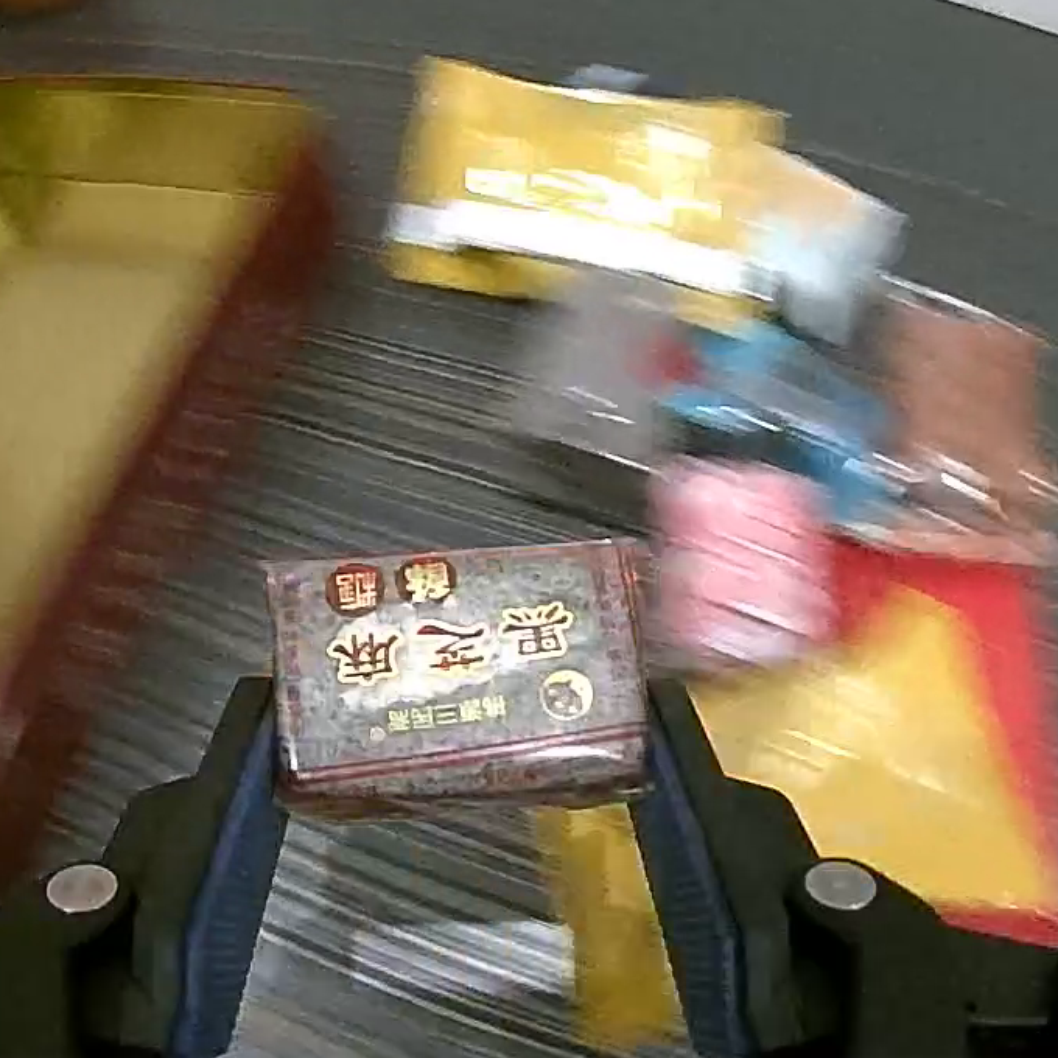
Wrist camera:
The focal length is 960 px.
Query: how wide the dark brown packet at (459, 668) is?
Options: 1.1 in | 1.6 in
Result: 1.1 in
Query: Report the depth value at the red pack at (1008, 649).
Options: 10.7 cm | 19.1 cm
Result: 19.1 cm
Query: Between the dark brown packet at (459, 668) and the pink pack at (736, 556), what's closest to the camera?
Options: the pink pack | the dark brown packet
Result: the dark brown packet
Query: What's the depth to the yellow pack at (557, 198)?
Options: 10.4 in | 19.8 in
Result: 10.4 in
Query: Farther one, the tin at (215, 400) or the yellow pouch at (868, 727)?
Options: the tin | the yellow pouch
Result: the tin
